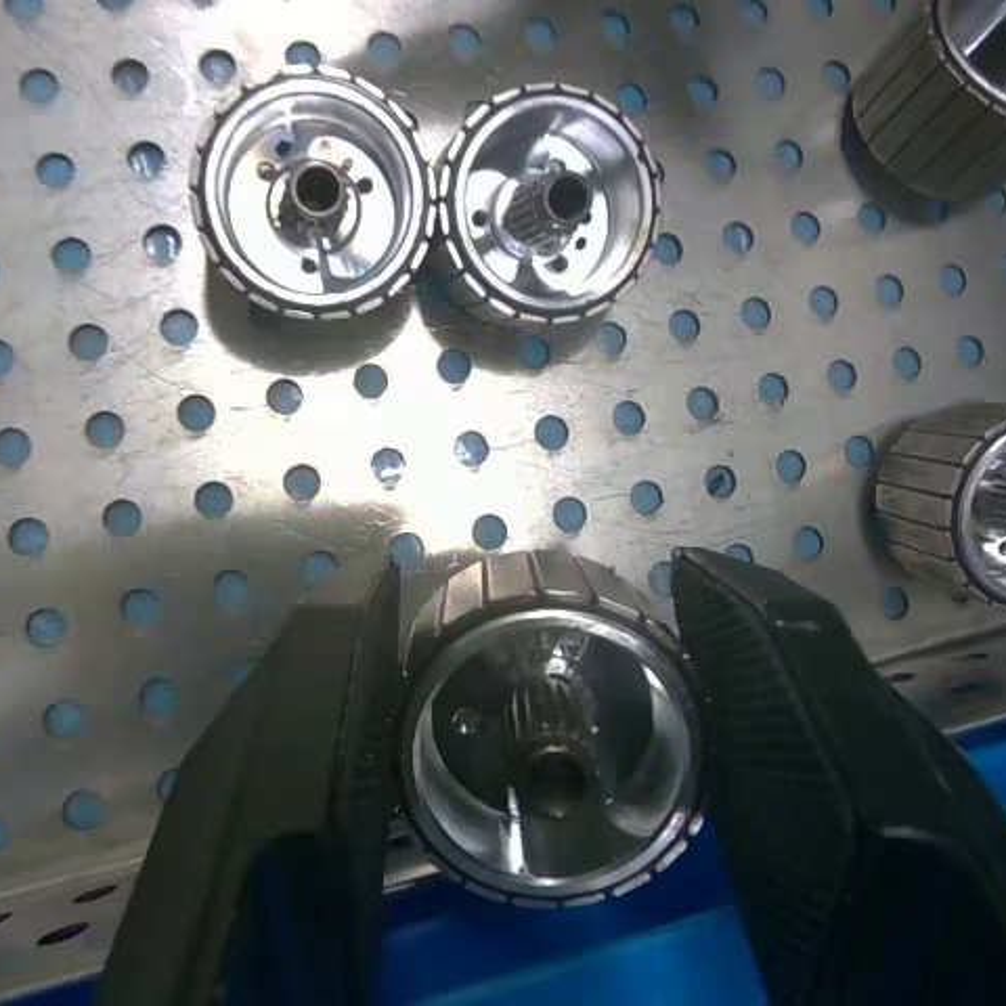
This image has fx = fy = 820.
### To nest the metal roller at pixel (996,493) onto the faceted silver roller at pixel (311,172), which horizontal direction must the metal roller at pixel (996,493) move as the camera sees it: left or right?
left

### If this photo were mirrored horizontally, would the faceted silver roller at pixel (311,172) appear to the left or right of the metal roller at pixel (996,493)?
right

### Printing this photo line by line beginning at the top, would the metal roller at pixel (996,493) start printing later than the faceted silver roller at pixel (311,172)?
yes

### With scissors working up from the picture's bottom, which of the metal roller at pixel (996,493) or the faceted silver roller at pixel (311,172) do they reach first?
the metal roller

